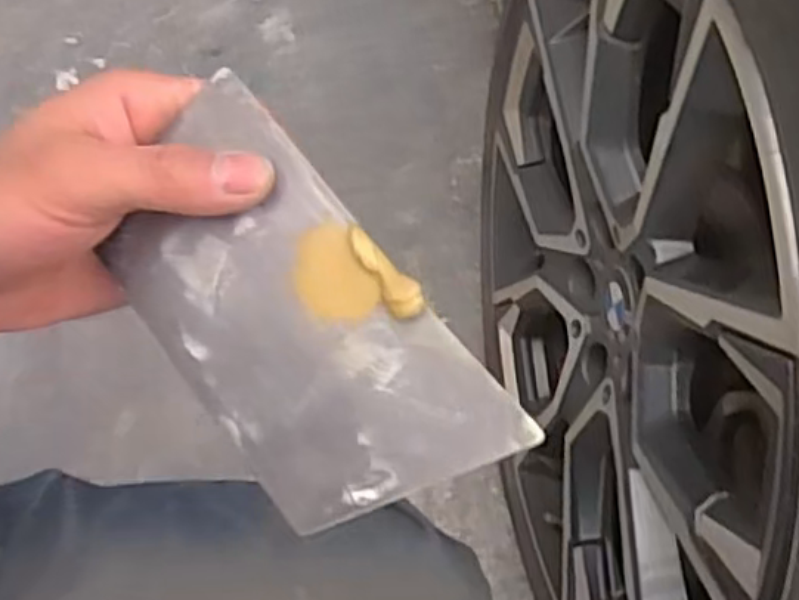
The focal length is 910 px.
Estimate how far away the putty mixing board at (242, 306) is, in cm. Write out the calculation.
Opposite edges: (212, 75), (530, 448)
Real span ≈ 14.2 cm
Apparent span = √((530 − 212)² + (448 − 75)²) = 490 px
Depth = focal length × real span / apparent span = 910 × 14.2 / 490 = 26.4 cm
